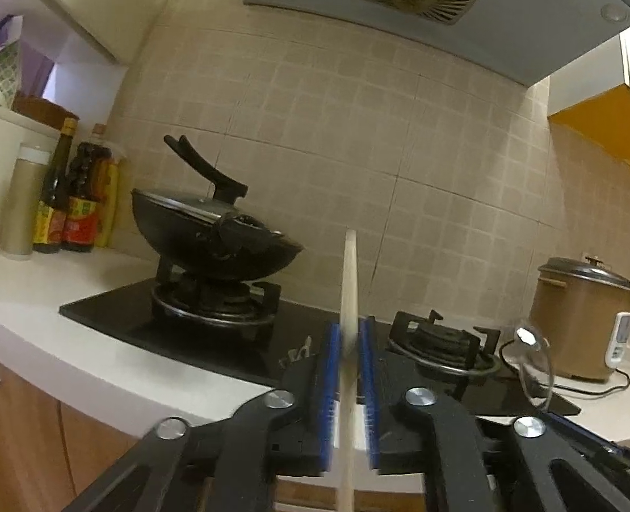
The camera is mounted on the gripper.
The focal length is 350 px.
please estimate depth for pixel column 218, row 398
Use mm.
297 millimeters
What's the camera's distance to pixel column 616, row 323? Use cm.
50.1 centimeters
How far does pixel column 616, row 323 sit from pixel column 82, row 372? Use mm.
856 millimeters
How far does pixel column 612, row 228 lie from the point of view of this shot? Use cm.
85.9 centimeters
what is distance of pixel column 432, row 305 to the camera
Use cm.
86.3 centimeters
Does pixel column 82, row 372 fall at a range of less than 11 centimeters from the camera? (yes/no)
No
